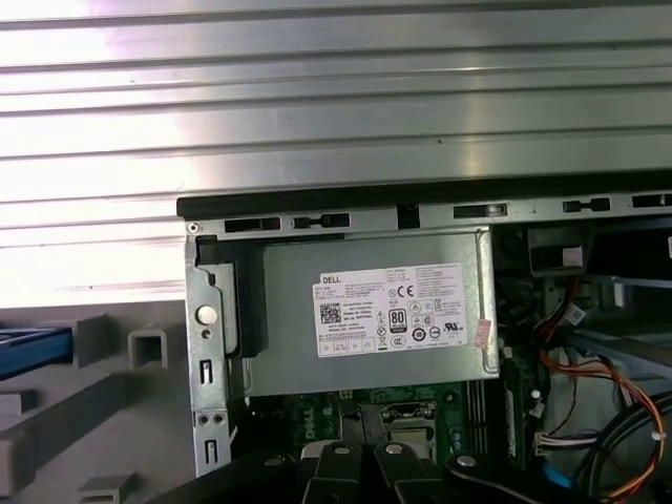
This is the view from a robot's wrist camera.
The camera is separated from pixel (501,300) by 35.1 cm.
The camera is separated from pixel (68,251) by 36.5 cm.
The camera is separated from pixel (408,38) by 37.3 cm.
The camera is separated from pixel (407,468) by 10.1 cm.
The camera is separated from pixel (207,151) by 36.8 cm.
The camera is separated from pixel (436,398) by 35.3 cm.
